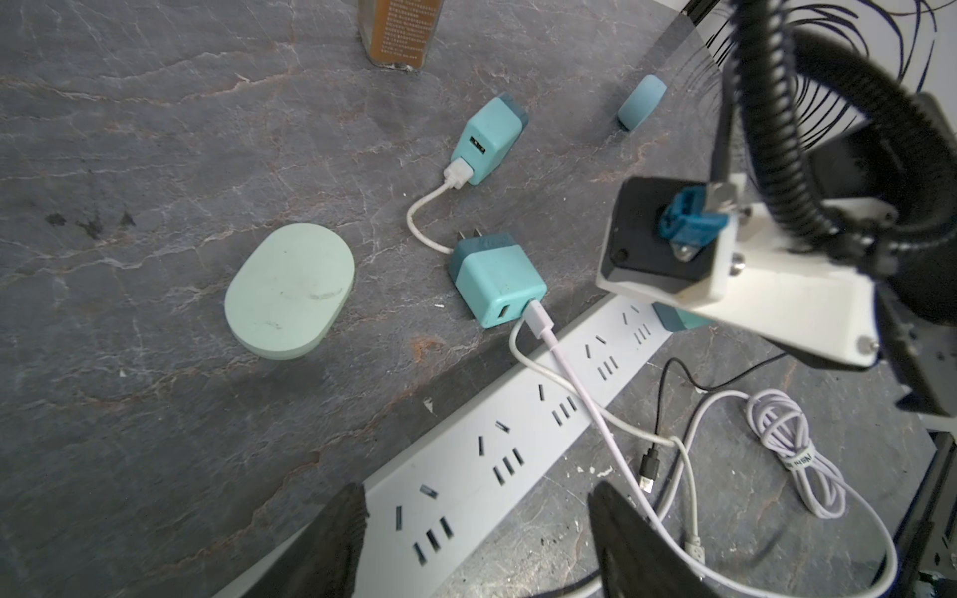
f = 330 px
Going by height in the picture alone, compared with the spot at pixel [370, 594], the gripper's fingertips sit higher.
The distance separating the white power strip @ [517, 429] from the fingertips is 6.5cm.
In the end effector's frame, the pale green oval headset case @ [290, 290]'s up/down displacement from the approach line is 2.9cm up.
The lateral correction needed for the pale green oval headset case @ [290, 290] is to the left.
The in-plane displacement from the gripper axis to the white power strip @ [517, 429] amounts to 2.0cm right and 3.3cm down.
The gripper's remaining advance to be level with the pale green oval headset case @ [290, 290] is 6.6cm.
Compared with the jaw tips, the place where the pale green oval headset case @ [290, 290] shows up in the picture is higher.
